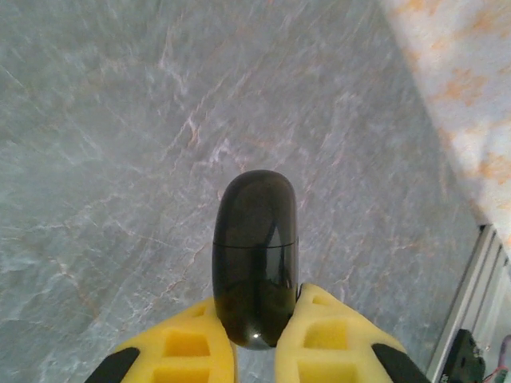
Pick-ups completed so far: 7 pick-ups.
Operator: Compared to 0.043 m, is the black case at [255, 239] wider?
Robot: no
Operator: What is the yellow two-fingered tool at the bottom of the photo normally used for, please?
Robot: Gripping and picking up objects.
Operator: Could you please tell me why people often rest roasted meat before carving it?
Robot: Resting helps the meat keep more of its juices when it is cut.
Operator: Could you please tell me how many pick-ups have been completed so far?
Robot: So far, 7 pick-ups have been completed.
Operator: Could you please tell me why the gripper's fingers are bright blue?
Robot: The gripper's fingers are actually yellow, not blue.
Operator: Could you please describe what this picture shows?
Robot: A yellow gripper is at a glossy black rounded object above a grey, marble-patterned surface, with a pale, orange-patterned material at the upper right.
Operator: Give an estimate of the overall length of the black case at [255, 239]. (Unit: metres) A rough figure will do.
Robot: 0.04 m
